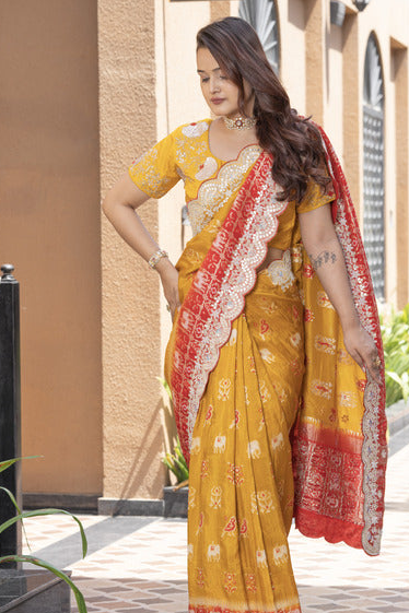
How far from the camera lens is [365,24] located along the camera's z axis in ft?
43.6

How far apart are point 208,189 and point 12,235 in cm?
346

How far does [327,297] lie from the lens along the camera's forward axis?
4637mm

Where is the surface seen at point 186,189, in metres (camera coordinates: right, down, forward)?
(-0.06, -0.38, 4.64)

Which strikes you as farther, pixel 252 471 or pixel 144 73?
pixel 144 73

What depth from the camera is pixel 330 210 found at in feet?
14.9

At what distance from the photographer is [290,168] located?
4407 millimetres

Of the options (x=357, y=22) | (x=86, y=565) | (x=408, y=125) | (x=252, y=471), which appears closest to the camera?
(x=252, y=471)

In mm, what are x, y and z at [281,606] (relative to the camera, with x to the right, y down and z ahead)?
(238, 929, 4414)

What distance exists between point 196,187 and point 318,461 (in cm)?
99

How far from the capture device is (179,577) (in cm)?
604

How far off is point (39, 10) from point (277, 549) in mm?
4205

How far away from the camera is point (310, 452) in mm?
4707

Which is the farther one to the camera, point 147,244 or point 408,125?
point 408,125

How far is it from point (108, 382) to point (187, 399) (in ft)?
9.86

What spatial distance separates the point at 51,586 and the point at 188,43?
12.7 ft

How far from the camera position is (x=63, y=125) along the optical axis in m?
7.71

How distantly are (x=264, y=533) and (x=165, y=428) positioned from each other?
3122 millimetres

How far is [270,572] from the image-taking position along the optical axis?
4.42 meters

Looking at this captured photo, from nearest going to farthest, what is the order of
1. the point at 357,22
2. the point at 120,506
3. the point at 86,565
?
the point at 86,565 → the point at 120,506 → the point at 357,22

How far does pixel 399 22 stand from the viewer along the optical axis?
50.0 feet

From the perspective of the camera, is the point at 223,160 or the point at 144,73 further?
the point at 144,73

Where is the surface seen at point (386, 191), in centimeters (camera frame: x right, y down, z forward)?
(188, -119, 1475)
